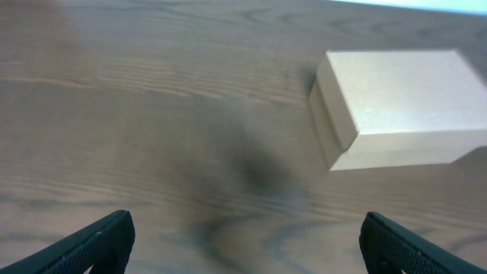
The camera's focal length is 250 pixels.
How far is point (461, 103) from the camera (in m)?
0.291
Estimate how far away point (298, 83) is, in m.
0.436
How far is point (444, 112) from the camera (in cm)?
28.2
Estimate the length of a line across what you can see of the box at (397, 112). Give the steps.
Physical size ≈ 15.8 cm
Opposite edges: (397, 51), (398, 165)
Size in pixels = √((398 − 397)² + (165 − 51)²) = 114 px
